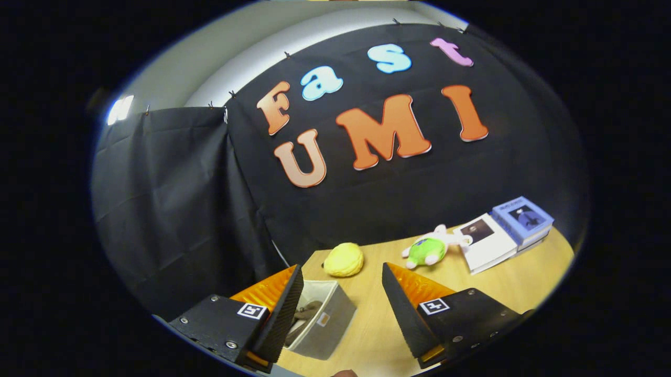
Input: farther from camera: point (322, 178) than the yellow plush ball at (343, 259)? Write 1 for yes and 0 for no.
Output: 1
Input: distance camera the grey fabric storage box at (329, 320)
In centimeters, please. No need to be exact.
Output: approximately 28 centimeters
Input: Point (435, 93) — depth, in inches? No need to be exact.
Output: approximately 21 inches
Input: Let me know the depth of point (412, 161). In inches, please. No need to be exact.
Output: approximately 27 inches
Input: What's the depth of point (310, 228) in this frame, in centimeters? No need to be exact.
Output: approximately 99 centimeters
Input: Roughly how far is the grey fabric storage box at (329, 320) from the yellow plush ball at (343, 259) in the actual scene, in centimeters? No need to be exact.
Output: approximately 30 centimeters
